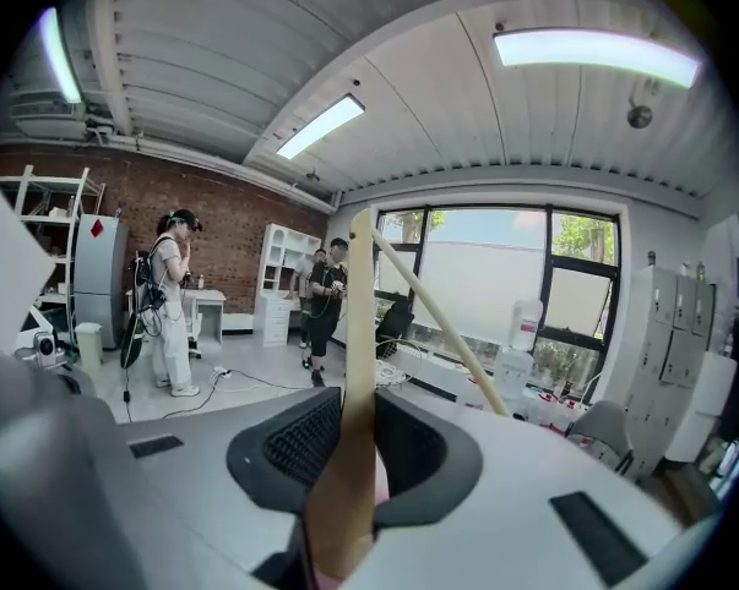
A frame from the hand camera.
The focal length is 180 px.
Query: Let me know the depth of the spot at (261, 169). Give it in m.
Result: 2.65
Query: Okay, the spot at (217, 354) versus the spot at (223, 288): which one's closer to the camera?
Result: spot at (217, 354)
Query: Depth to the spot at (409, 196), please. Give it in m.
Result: 2.64
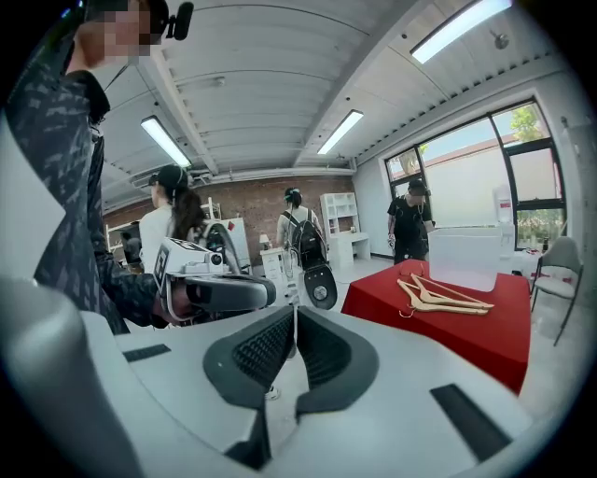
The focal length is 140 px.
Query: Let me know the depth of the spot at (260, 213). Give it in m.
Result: 3.49
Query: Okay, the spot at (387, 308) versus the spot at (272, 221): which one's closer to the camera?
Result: spot at (387, 308)
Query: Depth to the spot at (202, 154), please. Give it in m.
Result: 2.04
